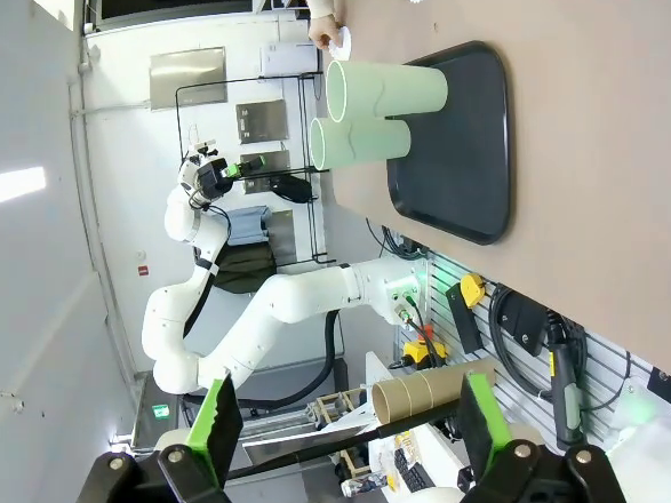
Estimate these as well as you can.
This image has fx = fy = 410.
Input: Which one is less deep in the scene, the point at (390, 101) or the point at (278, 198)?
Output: The point at (390, 101).
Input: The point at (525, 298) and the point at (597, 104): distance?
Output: ~0.41 meters.
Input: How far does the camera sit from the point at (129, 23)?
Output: ~3.70 meters.
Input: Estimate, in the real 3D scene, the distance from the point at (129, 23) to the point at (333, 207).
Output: ~3.11 meters.
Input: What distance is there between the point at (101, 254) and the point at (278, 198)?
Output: ~2.05 meters.
